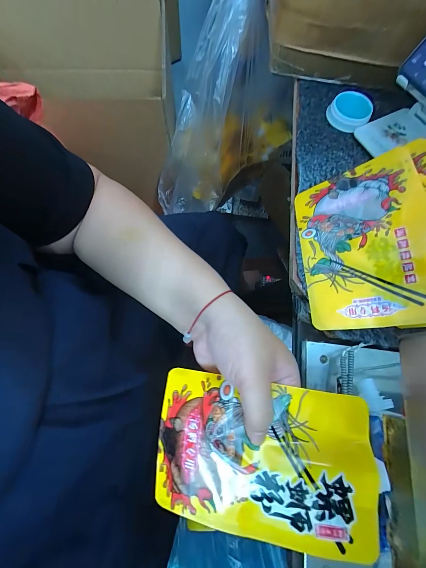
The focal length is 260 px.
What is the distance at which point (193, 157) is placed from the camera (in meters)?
0.651

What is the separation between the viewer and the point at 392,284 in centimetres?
27.7

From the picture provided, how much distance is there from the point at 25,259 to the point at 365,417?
323 millimetres

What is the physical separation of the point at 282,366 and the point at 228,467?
9.3 centimetres

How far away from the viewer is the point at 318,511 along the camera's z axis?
20.0 cm

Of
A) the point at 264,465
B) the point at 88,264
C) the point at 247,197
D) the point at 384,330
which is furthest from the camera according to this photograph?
the point at 247,197

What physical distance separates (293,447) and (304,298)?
0.161 meters

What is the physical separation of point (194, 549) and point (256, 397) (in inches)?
13.13

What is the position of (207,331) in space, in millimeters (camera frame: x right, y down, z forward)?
(-5, 42, 231)

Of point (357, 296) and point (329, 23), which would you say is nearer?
point (357, 296)

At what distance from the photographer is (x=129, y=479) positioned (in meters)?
0.344

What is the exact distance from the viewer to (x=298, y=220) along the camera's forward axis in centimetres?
33.3

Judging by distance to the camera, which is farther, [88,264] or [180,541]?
[180,541]

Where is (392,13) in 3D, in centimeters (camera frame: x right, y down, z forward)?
(21.5, -32.4, 31.6)

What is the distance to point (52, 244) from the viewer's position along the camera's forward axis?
29.4 centimetres

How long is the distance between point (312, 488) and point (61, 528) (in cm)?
26.1

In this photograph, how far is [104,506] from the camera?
31.7 cm

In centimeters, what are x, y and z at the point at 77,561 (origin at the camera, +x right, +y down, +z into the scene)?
(-14.4, 29.6, 28.0)

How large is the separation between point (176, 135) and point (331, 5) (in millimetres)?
376

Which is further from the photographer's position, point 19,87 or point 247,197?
point 247,197

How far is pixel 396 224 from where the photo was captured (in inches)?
10.86

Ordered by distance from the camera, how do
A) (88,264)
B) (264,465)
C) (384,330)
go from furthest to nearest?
1. (88,264)
2. (384,330)
3. (264,465)

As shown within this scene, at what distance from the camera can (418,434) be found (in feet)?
0.736
